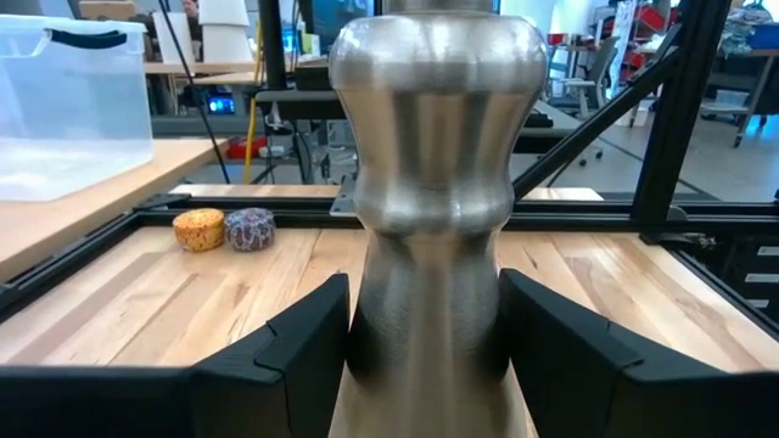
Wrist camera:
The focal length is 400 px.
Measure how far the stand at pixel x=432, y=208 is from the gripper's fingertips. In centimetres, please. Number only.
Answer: 4
